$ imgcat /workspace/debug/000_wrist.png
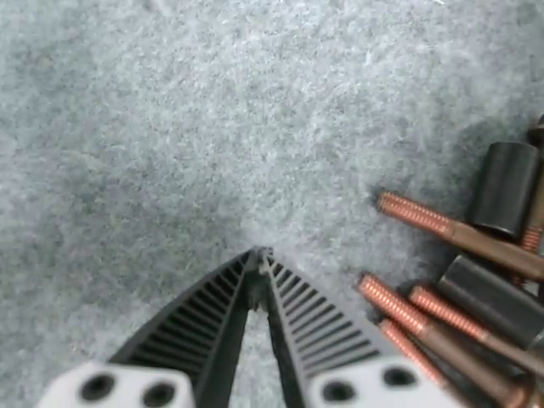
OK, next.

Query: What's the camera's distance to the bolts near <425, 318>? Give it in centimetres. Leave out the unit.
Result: 14.5
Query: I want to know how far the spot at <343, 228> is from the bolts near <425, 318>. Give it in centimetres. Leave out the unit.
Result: 4.5
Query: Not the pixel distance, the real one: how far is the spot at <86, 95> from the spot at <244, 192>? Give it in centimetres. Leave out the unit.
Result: 8.4
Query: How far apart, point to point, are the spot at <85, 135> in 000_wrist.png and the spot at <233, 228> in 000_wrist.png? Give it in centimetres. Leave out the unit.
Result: 7.7
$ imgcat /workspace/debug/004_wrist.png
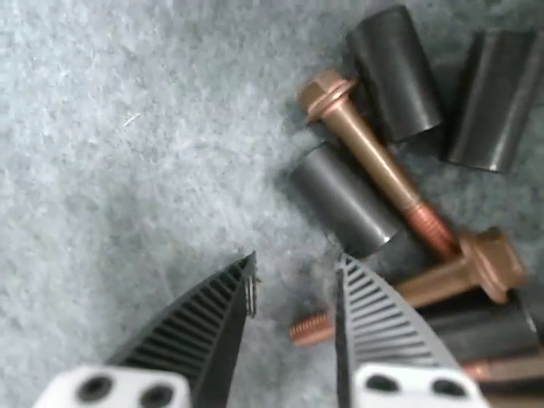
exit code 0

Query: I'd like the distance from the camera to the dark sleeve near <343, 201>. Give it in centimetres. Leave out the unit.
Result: 11.2
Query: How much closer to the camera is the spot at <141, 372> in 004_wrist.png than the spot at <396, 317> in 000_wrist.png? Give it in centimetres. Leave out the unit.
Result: 7.1
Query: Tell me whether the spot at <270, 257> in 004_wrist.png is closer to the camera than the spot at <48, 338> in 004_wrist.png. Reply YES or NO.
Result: YES
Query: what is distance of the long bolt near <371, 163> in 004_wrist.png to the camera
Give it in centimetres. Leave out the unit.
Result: 11.2
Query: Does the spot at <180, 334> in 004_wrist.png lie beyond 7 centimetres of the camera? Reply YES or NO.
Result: YES
